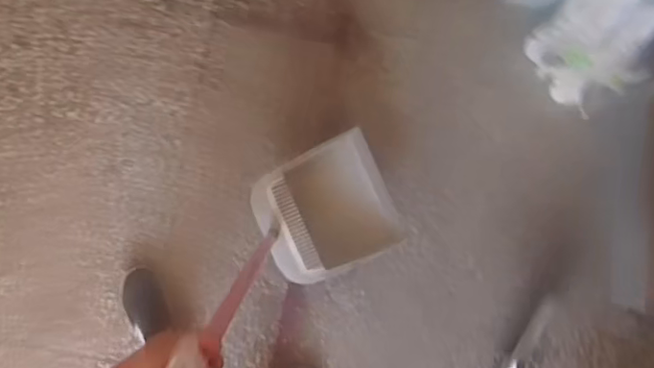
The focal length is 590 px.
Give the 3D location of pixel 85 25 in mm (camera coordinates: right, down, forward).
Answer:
(-526, -345, 1220)

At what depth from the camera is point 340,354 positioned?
1344 mm

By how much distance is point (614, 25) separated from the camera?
123.5 cm

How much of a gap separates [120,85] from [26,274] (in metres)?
0.459

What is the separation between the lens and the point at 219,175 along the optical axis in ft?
4.194

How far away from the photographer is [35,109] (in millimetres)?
1208

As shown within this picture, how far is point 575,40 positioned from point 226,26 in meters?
0.743

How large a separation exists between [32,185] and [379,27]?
84.4 centimetres

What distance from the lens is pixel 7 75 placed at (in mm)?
1193

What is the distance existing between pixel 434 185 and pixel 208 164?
513 mm

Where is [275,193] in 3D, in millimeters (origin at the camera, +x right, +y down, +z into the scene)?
(-104, 18, 1158)

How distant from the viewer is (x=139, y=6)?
4.061ft

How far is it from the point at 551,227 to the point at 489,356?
32.8cm

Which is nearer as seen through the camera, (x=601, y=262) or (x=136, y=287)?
(x=136, y=287)

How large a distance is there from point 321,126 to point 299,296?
0.383 meters

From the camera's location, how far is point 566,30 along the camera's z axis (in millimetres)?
1275

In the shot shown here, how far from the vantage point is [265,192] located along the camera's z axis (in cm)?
116.4

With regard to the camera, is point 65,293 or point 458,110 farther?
point 458,110

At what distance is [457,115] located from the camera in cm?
139.1

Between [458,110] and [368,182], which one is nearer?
[368,182]

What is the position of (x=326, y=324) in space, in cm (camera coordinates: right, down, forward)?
(-0.5, 31.3, 133.6)
